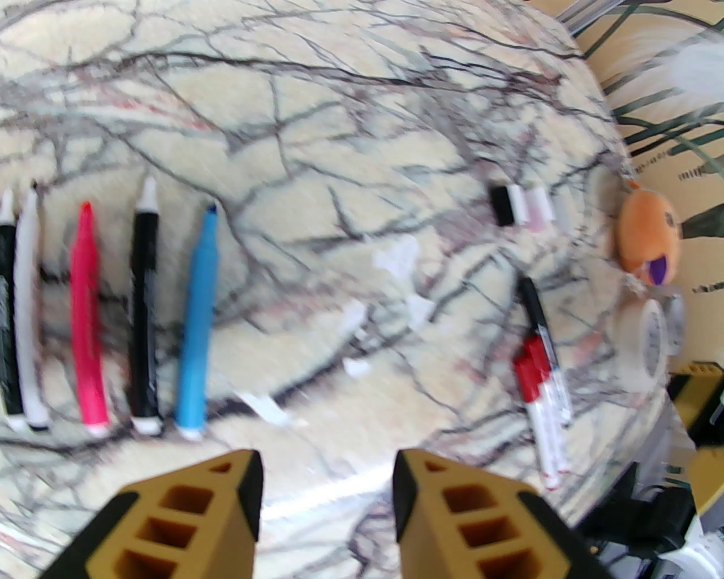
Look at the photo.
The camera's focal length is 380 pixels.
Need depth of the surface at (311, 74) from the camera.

~0.236 m.

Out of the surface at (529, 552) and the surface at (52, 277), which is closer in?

The surface at (529, 552).

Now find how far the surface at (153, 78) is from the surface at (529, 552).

~0.277 m.

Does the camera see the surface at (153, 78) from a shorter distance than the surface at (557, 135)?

Yes.

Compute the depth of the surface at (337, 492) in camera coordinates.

~0.200 m.

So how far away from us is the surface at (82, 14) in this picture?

~0.180 m.

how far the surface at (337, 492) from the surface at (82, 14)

~0.386 m.

